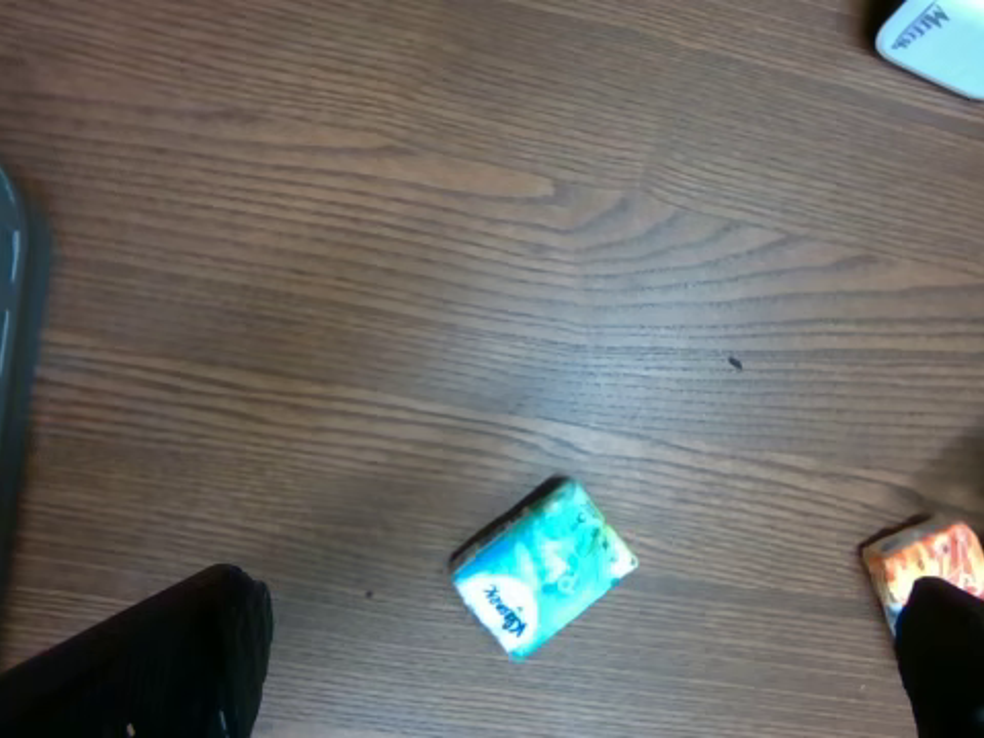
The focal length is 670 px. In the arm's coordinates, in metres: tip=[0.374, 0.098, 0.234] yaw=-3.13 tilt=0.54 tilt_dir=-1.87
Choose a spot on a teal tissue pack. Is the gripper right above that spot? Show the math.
Teal tissue pack: at (548, 560)
Spot straight below the gripper: (486, 463)
Gap right in the image ≈ 0.028 m
Gap up in the image ≈ -0.043 m
Image right, in the arm's axes = (cos(yaw), sin(yaw)) = (cos(-3.13), sin(-3.13)) = (-1.000, -0.012)
Image up, in the arm's axes = (-sin(yaw), cos(yaw)) = (0.012, -1.000)
Move = gap right * image right + gap up * image up = 0.028 * (-1.000, -0.012) + (-0.043) * (0.012, -1.000) = (-0.029, 0.043) m
Target = tip + move = (0.374, 0.098) + (-0.029, 0.043) = (0.345, 0.141) m
Length of the move = sqrt((-0.029)^2 + 0.043^2) = 0.052 m
Lined up (within 0.02 m)? 0.052 >= 0.02, so no
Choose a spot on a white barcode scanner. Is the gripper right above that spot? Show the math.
White barcode scanner: at (976, 44)
Spot straight below the gripper: (486, 463)
Gap right in the image ≈ 0.248 m
Gap up in the image ≈ 0.219 m
Image right, in the arm's axes = (cos(yaw), sin(yaw)) = (cos(-3.13), sin(-3.13)) = (-1.000, -0.012)
Image up, in the arm's axes = (-sin(yaw), cos(yaw)) = (0.012, -1.000)
Move = gap right * image right + gap up * image up = 0.248 * (-1.000, -0.012) + 0.219 * (0.012, -1.000) = (-0.245, -0.222) m
Target = tip + move = (0.374, 0.098) + (-0.245, -0.222) = (0.129, -0.124) m
Length of the move = sqrt((-0.245)^2 + (-0.222)^2) = 0.331 m
Lined up (within 0.02 m)? 0.331 >= 0.02, so no
